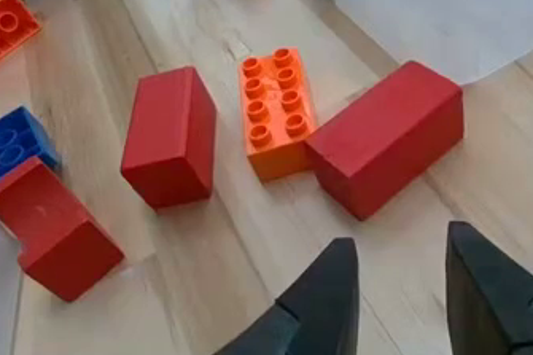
Prompt: To move the red block at column 382, row 136 toward the middle of the image, do I slide it left or right?
Response: left

Prompt: After turning the printed photo 360 degrees, which side of the orange brick at column 276, row 112 is the red block at column 382, row 136 on, right or left?
Response: right

